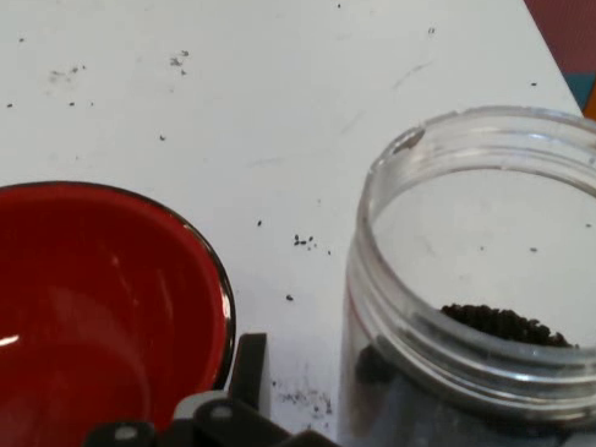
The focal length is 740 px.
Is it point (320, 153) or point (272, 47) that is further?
point (272, 47)

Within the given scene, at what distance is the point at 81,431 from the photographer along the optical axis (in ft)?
0.980

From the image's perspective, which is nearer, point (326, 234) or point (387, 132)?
point (326, 234)

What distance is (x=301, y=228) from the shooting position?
1.227 feet

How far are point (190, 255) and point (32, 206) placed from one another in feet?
0.241

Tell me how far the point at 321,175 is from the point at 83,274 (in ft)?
0.464

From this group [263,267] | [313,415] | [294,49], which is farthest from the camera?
[294,49]

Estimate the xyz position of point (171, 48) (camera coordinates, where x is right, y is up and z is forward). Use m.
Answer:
(-0.081, 0.113, 0.478)

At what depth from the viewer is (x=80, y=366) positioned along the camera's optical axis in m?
0.317

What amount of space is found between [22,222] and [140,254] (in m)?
0.051

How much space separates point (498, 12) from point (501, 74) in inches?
2.67

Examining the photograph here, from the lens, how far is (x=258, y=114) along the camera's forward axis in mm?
433

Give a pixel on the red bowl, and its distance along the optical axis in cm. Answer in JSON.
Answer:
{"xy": [36, 336], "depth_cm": 32.0}

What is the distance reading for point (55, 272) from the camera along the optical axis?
0.317m

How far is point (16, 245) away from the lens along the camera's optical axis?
311 mm

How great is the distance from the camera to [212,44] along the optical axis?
48.1cm

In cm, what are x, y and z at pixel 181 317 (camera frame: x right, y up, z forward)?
(-4.6, -3.7, 29.3)

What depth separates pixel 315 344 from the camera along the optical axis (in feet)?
1.078
